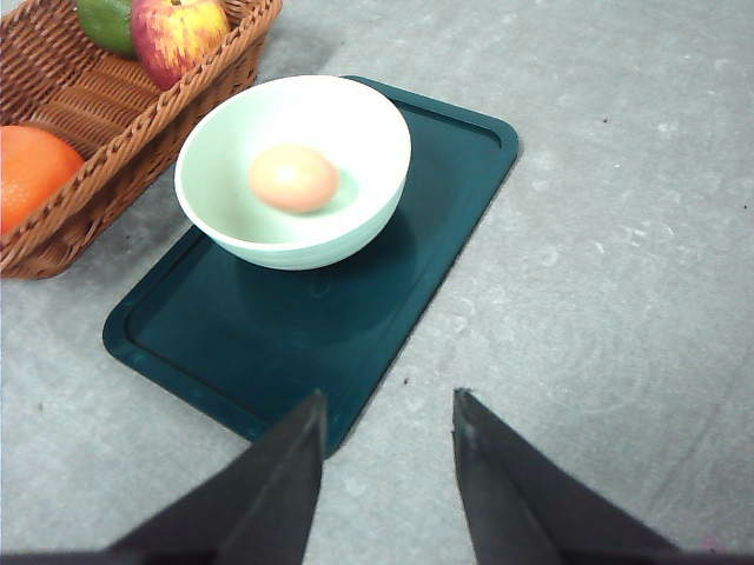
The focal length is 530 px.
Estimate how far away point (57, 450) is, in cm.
28.2
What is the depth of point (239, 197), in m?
0.329
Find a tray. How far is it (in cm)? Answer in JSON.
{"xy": [237, 336], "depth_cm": 30.7}
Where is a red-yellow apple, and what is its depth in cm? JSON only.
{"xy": [173, 32], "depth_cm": 35.7}
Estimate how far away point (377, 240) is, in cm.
33.6
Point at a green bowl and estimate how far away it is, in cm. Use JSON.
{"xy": [338, 117], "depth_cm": 33.6}
